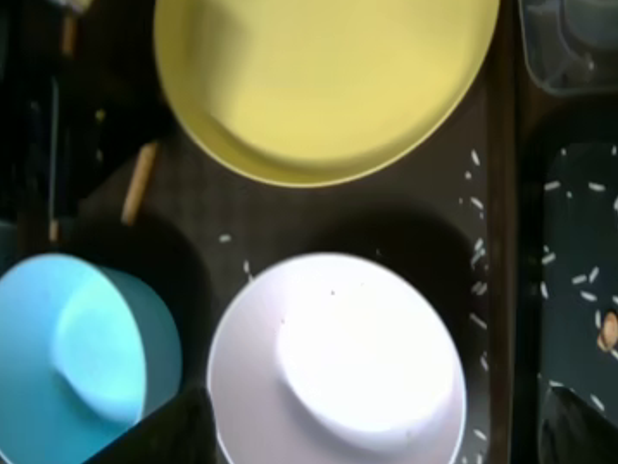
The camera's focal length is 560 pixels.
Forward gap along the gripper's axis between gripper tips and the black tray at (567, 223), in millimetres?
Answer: 164
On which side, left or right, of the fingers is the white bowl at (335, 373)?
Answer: left
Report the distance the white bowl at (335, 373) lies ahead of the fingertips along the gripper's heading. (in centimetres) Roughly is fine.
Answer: 16
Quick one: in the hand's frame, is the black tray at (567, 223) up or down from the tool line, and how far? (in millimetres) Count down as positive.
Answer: +32
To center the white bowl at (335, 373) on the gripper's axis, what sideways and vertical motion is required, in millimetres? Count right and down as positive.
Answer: [-19, +113]
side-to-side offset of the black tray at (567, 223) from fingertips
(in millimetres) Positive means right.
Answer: +89
